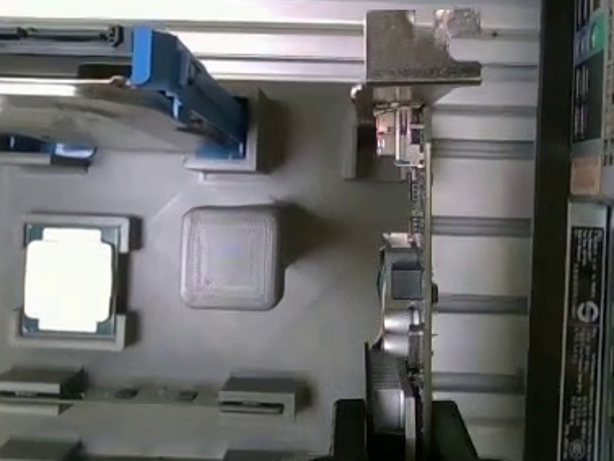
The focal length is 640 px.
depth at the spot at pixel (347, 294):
0.323 metres
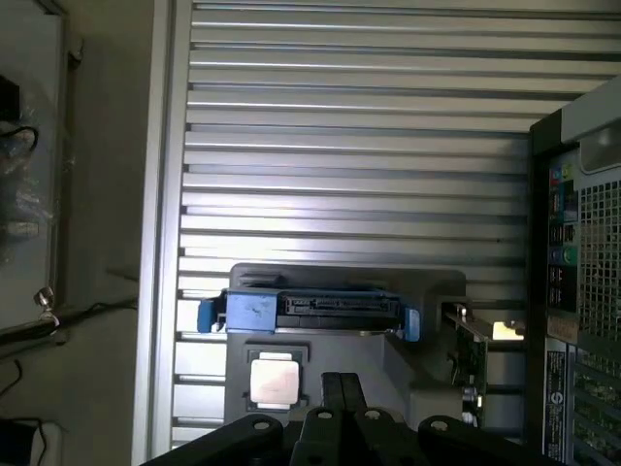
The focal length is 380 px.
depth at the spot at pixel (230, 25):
0.375 metres
